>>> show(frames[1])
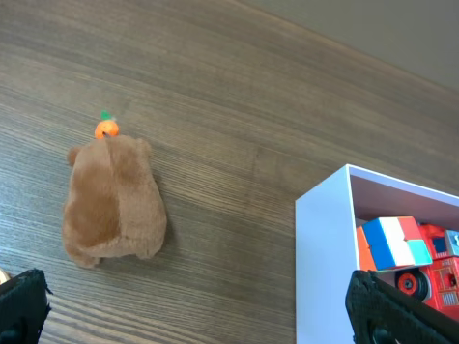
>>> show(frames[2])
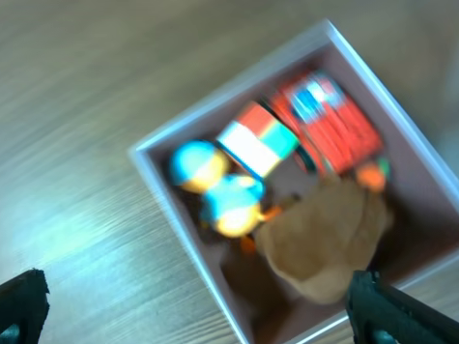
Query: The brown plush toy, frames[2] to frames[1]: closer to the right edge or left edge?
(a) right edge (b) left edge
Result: (b)
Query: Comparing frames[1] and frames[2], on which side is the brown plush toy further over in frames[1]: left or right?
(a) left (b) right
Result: (a)
